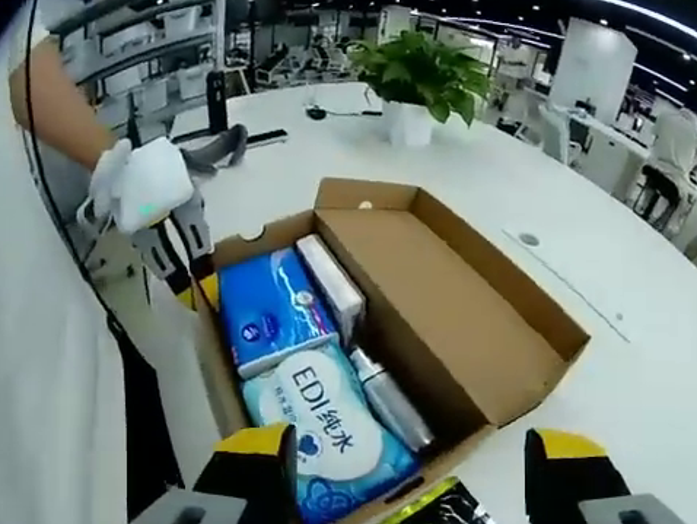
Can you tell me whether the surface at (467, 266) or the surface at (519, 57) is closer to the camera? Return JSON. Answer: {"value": "surface at (467, 266)"}
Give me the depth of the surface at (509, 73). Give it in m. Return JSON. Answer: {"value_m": 4.41}
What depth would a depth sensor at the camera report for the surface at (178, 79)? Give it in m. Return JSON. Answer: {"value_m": 1.66}
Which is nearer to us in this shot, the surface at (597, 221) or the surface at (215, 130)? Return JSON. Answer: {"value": "surface at (597, 221)"}
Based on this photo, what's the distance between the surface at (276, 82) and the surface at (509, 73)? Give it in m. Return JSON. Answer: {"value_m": 4.17}
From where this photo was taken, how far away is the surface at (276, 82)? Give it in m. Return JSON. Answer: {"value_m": 4.52}
